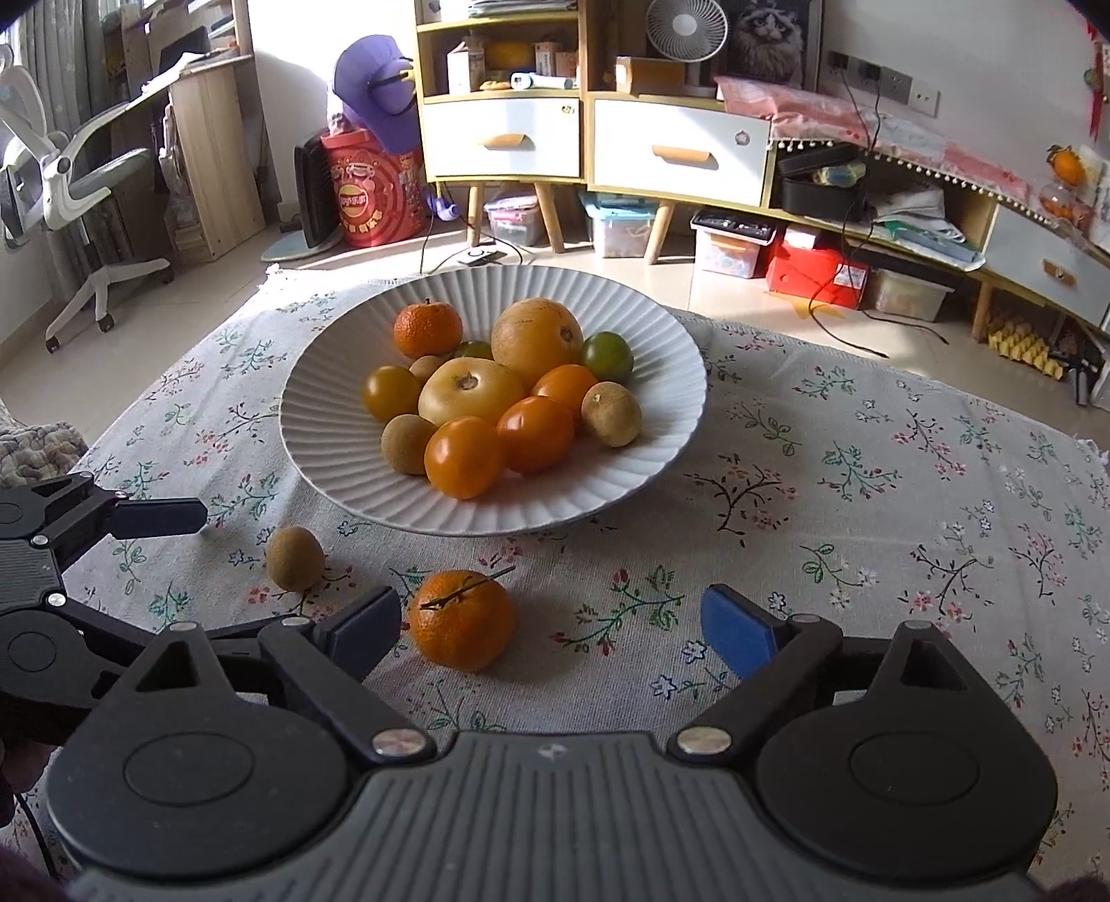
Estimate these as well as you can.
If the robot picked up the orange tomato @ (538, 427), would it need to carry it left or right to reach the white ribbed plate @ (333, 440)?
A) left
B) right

A)

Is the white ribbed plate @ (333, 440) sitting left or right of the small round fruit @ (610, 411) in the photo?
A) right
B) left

B)

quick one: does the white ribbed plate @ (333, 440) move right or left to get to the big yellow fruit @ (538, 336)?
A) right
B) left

A)

